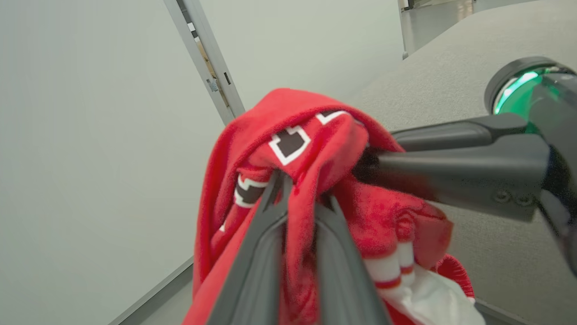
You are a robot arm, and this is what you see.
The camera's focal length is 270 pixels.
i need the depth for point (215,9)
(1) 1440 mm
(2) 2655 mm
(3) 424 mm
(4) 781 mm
(4) 781 mm
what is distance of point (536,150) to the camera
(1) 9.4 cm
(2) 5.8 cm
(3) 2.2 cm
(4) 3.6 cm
(1) 9.4 cm
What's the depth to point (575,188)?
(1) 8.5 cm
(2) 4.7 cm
(1) 8.5 cm
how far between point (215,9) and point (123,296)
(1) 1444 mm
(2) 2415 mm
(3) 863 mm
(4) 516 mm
(3) 863 mm
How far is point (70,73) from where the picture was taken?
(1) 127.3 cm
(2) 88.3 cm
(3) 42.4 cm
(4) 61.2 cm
(4) 61.2 cm
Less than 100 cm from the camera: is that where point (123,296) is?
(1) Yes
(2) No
(1) Yes
